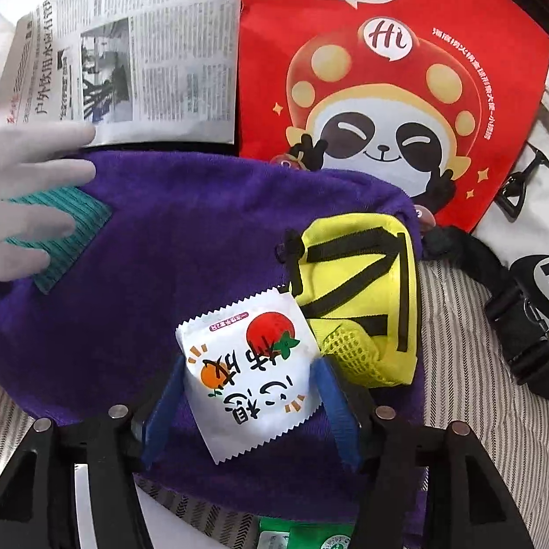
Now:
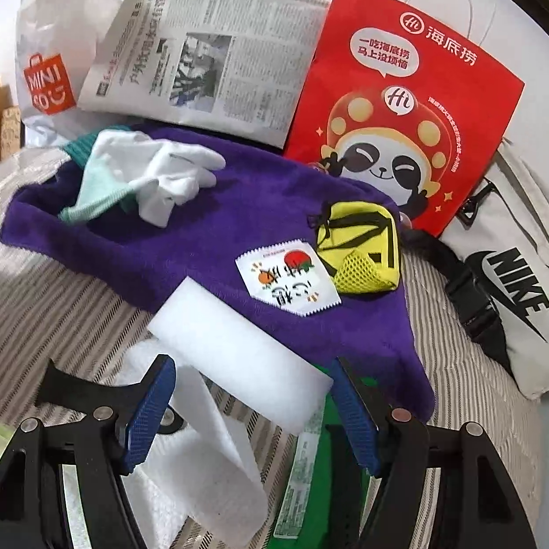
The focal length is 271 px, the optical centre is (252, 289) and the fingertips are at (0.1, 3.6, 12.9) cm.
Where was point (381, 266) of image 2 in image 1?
[386, 346]
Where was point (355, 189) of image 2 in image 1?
[347, 186]
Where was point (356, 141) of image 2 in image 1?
[335, 111]
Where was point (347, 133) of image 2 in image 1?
[320, 103]
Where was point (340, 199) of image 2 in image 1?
[322, 210]
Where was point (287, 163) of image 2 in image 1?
[241, 166]
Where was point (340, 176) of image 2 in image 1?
[322, 167]
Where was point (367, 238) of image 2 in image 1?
[366, 281]
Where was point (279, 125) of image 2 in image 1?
[220, 113]
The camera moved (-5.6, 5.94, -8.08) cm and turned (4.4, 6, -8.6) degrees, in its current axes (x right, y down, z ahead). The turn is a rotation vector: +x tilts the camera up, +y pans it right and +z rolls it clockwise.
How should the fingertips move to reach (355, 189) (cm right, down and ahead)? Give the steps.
Same point in image 1: (347, 186)
Lens distortion: too large to triangulate
Depth ≈ 27.4 cm
Right of the camera ≈ 11.6 cm
Down from the camera ≈ -11.1 cm
From the fingertips = (right, down, depth) - fingertips = (11.6, -11.1, 27.4) - (0.1, 3.6, 12.9) = (11.5, -14.7, 14.5) cm
Would the fingertips close on that exact spot? no
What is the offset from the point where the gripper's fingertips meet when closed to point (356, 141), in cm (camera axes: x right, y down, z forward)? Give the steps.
Same point in image 1: (335, 111)
Lens distortion: too large to triangulate
Depth ≈ 25.1 cm
Right of the camera ≈ 11.5 cm
Down from the camera ≈ -16.3 cm
From the fingertips = (right, down, depth) - fingertips = (11.5, -16.3, 25.1) - (0.1, 3.6, 12.9) = (11.4, -19.9, 12.2) cm
Would the fingertips close on that exact spot? no
